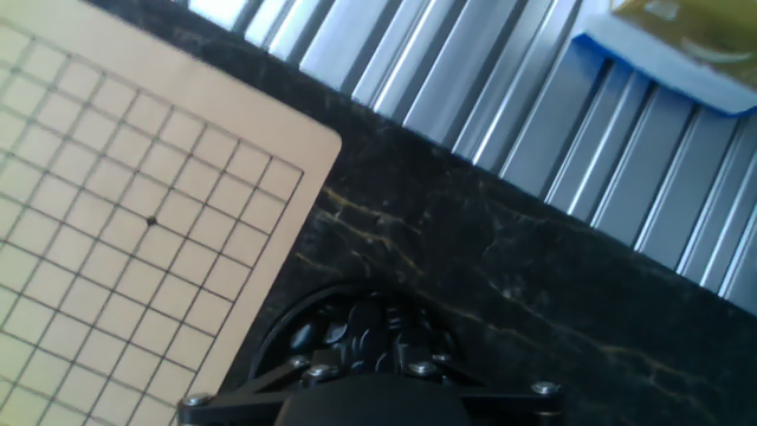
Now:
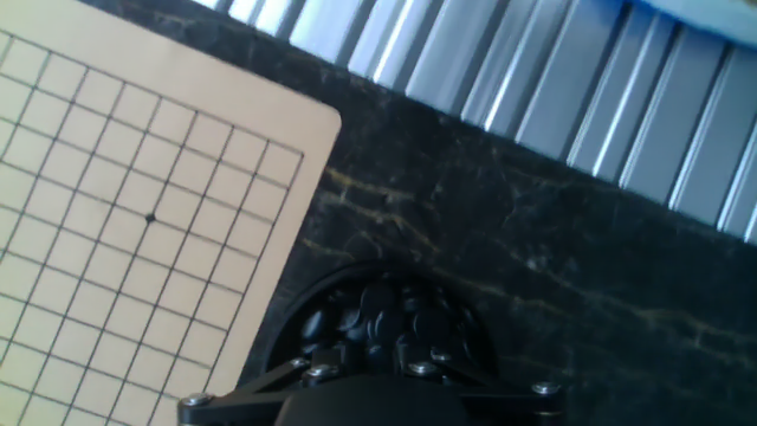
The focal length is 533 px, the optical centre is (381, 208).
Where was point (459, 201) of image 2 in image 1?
[445, 229]
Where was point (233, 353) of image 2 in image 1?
[219, 358]
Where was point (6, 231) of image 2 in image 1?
[7, 222]
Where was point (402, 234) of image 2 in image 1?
[390, 256]
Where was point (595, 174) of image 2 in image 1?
[570, 213]
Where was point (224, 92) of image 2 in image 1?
[233, 108]
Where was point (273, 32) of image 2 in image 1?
[284, 57]
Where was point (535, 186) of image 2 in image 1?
[515, 220]
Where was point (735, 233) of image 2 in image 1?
[692, 279]
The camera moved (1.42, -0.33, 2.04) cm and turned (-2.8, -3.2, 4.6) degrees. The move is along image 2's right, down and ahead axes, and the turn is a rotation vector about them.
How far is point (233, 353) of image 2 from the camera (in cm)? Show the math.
In image 1: (219, 358)
Lens distortion: small
Without the rotation = (219, 358) rotated by (2.8, 3.2, -4.6) degrees = (264, 339)
Parallax in x = 264 - 233 = 31 px
Pixels from centre = 264 - 381 = -117 px
Depth = (focal length · move right - pixels from centre · move ahead) / parallax = (533 · 1.42 - (-117) · 2.04) / 31 = (756.86 - (-238.68)) / 31 = 995.54 / 31 = 32.1 cm
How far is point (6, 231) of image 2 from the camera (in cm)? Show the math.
In image 1: (7, 222)
Lens distortion: small
Without the rotation = (7, 222) rotated by (2.8, 3.2, -4.6) degrees = (51, 224)
Parallax in x = 51 - 6 = 45 px
Pixels from centre = 51 - 381 = -330 px
Depth = (focal length · move right - pixels from centre · move ahead) / parallax = (533 · 1.42 - (-330) · 2.04) / 45 = (756.86 - (-673.2)) / 45 = 1430.06 / 45 = 31.8 cm
